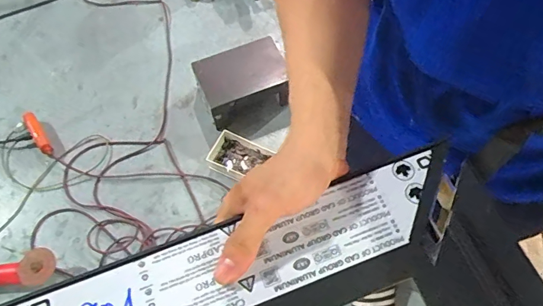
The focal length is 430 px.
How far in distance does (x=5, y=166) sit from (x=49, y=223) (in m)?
0.31

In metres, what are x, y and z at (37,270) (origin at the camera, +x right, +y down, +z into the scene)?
(-0.664, 0.334, 1.230)

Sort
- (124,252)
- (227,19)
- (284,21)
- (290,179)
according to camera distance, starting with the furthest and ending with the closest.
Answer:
(227,19) > (124,252) > (284,21) > (290,179)

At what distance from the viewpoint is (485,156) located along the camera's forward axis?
1.409 feet

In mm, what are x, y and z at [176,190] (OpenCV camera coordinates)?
(-302, 119, 1373)

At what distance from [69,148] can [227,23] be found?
71.4 centimetres

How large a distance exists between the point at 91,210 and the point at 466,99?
1228 millimetres

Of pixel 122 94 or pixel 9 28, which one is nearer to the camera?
pixel 122 94

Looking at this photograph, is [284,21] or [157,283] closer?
[157,283]

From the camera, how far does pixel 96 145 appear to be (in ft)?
4.77

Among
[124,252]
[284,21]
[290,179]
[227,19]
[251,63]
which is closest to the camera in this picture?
[290,179]

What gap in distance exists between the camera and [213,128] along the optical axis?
1445mm

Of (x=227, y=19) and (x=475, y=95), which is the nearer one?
(x=475, y=95)

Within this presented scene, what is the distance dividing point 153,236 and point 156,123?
388 mm

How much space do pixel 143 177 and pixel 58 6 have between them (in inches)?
34.07

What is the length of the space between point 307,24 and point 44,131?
4.478 ft

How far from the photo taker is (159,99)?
1.51 m

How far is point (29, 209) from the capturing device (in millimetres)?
1351

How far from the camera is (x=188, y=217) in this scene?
52.26 inches

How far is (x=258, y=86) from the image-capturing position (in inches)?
55.18

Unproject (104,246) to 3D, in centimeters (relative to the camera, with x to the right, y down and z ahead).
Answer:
(-50.0, 28.0, 129.2)

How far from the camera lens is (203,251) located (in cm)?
32.9

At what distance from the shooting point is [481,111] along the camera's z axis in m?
0.40
